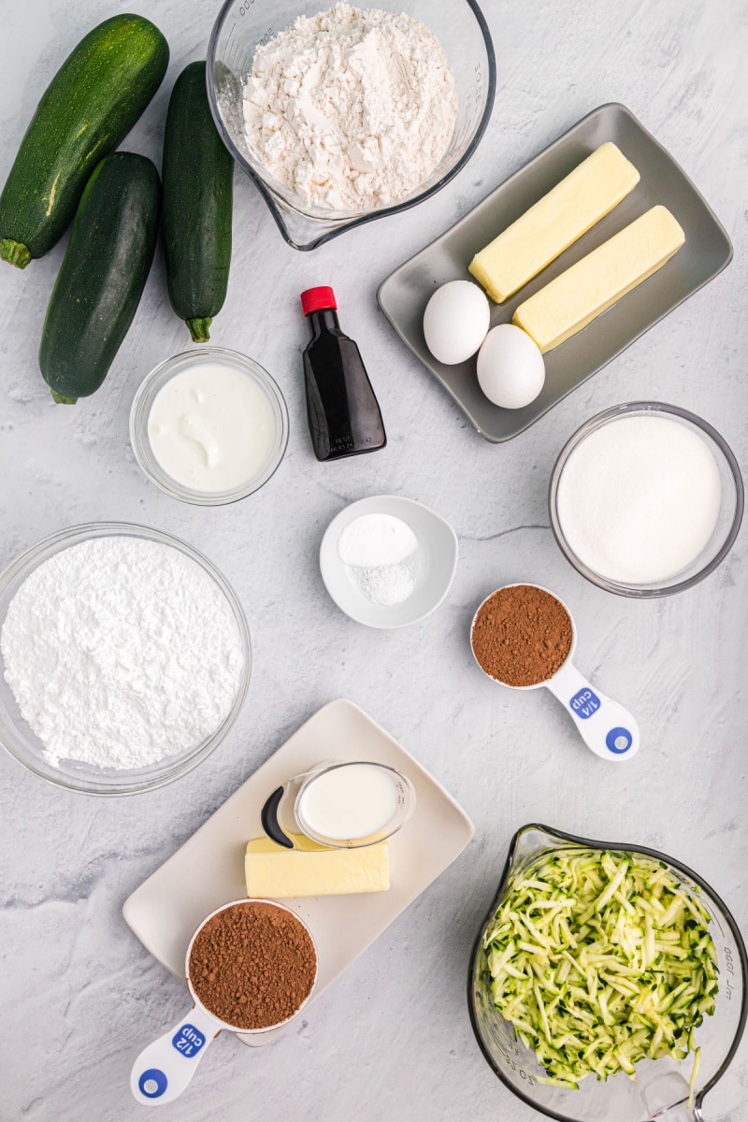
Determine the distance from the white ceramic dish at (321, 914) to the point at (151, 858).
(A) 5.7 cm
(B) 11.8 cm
(B)
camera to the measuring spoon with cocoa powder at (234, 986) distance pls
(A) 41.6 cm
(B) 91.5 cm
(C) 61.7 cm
(C)
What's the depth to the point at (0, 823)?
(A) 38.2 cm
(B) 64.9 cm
(B)
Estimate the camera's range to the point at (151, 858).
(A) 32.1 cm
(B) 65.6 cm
(B)
